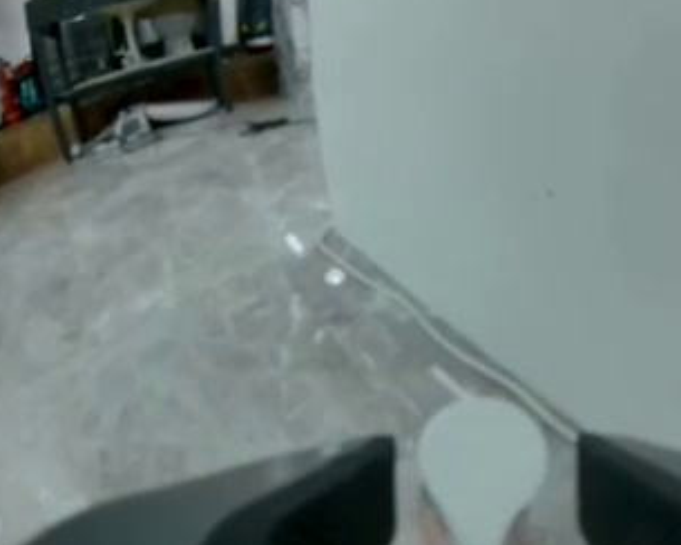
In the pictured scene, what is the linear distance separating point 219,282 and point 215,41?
1.820 meters

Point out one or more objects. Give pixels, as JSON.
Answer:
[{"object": "white cap", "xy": [478, 483]}]

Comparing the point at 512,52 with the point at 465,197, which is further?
the point at 465,197

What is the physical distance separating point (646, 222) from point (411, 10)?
27.8cm

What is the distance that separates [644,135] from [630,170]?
0.081 feet

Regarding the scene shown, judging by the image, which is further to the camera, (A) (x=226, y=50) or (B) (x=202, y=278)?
(A) (x=226, y=50)

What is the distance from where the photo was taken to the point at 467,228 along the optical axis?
31.5cm

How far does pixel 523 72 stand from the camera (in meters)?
0.192

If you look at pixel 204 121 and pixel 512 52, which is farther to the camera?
pixel 204 121

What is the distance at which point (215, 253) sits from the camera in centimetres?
65.8

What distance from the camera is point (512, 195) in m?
0.246

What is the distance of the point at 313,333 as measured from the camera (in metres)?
0.449

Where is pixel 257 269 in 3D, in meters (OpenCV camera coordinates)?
(-0.136, -0.005, 0.592)

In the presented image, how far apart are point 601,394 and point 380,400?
224 mm

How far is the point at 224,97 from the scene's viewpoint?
6.290ft

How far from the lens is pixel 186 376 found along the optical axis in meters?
0.434

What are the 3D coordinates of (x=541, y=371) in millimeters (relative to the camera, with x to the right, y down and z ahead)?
(197, 106, 292)

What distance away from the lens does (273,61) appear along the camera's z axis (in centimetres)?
232.4
